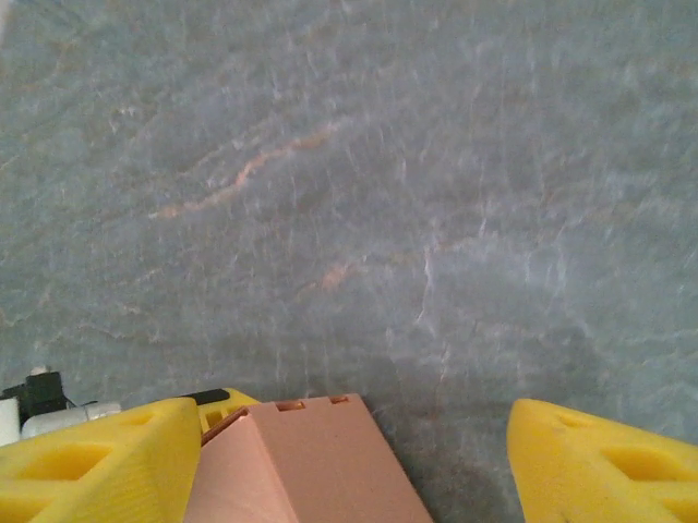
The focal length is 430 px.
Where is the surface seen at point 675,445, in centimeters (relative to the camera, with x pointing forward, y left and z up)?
(7.1, -5.4, -3.1)

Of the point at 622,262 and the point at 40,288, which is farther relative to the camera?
the point at 40,288

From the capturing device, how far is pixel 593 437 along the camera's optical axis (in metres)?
0.073

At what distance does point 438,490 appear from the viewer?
22.0cm

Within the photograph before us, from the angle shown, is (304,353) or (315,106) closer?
(304,353)

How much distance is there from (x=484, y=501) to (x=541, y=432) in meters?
0.161

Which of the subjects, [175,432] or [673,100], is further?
[673,100]

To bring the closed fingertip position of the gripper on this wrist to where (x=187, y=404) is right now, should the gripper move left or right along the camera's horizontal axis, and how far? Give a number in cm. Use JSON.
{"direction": "left", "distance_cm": 3.6}

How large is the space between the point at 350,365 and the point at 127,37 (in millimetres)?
402

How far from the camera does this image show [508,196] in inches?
9.20

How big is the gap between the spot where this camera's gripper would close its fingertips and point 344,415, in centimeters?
11.5

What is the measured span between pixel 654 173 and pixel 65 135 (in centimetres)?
50.9

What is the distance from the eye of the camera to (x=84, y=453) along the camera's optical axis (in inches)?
2.83

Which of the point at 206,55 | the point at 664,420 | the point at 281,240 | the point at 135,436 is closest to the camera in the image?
the point at 135,436

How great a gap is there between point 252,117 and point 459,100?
6.28 inches

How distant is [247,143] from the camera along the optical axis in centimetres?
32.5

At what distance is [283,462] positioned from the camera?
153mm

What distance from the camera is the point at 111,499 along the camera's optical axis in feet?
0.204

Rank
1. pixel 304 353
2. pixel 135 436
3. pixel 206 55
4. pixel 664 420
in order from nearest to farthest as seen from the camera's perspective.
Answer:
1. pixel 135 436
2. pixel 664 420
3. pixel 304 353
4. pixel 206 55

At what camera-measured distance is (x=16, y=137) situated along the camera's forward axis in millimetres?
479

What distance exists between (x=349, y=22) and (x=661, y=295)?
26.2 cm

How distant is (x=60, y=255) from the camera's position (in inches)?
15.76

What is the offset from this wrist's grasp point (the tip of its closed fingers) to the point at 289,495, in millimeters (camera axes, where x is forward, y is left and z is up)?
(52, 22, -46)

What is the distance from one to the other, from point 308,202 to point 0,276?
0.370m

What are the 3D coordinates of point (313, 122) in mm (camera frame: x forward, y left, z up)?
(302, 28, 96)

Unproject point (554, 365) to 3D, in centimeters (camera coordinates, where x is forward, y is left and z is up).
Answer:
(20.8, -9.9, -5.3)

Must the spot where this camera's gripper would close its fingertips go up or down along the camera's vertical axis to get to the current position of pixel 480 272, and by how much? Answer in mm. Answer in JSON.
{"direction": "up", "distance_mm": 27}
